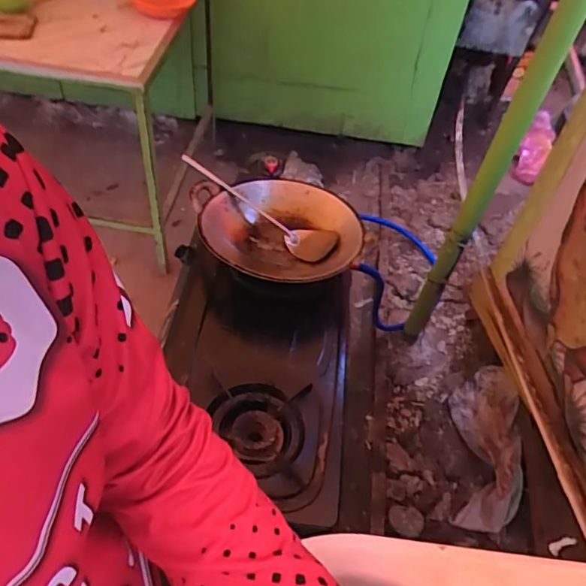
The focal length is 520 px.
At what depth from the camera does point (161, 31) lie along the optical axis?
121.4cm

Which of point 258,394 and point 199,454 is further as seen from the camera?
point 258,394

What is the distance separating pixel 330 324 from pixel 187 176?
934 mm

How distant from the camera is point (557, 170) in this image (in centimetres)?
94.6

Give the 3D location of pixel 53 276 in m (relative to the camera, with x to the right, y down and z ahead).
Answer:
(-0.110, -0.007, 0.240)

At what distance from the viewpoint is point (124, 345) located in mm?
301

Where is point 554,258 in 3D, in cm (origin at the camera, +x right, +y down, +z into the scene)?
(47.1, -6.2, 94.1)

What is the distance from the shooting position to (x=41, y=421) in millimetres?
233

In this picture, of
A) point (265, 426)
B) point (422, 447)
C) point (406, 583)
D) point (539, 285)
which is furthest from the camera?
point (422, 447)

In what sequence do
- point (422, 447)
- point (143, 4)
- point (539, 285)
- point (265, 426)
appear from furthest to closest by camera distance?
point (422, 447), point (143, 4), point (539, 285), point (265, 426)

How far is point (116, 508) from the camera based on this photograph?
1.243ft

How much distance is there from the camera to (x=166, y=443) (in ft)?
1.219

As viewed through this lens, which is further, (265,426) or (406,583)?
(265,426)

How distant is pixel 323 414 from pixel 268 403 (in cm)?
9.5

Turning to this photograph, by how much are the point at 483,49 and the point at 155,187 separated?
132.8cm

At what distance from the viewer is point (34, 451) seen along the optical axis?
23.0cm

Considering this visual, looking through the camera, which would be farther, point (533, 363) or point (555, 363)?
point (533, 363)

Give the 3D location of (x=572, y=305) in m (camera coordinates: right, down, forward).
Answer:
(0.460, 0.020, 0.857)

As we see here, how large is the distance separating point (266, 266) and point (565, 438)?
2.016 feet

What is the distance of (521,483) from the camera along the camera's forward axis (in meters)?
1.363

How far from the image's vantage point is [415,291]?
186.2 centimetres

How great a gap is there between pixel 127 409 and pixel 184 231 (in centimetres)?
159.3

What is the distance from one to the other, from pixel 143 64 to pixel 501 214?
1.405 metres
